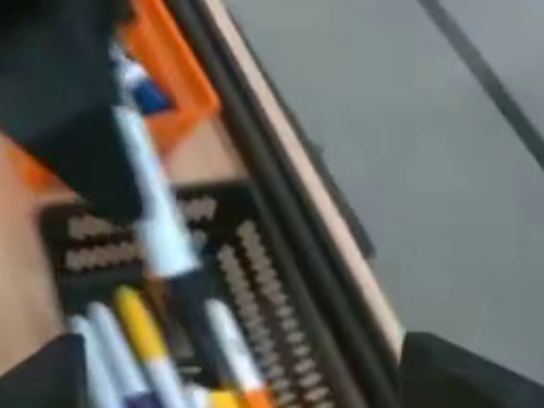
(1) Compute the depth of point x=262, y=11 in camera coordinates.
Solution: 191.4 cm
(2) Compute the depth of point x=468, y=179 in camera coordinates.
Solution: 179.5 cm
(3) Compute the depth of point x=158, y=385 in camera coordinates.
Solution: 32.1 cm
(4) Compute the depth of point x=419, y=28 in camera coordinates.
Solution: 210.3 cm
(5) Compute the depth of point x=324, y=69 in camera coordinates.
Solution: 185.8 cm
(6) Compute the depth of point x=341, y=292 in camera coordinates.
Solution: 38.2 cm
